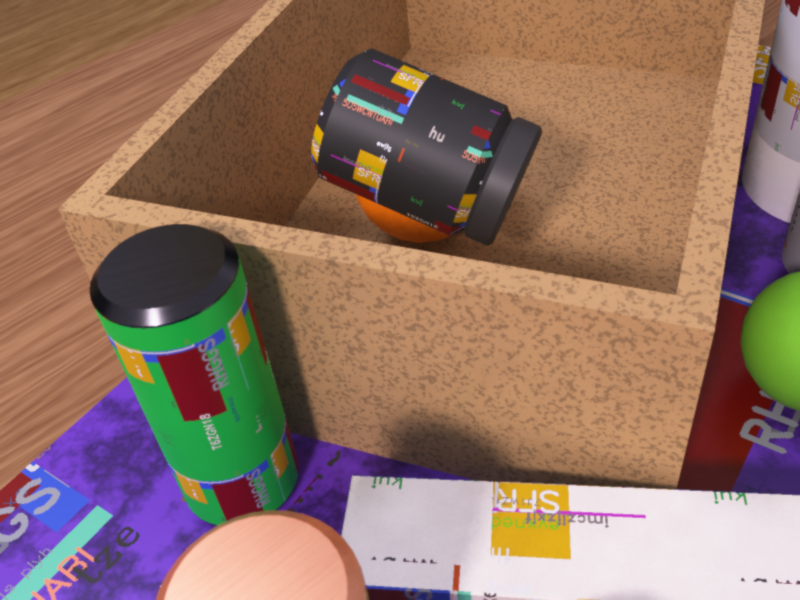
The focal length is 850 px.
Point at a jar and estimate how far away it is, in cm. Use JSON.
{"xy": [422, 146], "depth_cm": 37.4}
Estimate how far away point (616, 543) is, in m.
0.314
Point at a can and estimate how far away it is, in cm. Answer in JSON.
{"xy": [198, 367], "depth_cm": 30.1}
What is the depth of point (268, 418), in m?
0.343
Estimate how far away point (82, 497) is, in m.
0.394
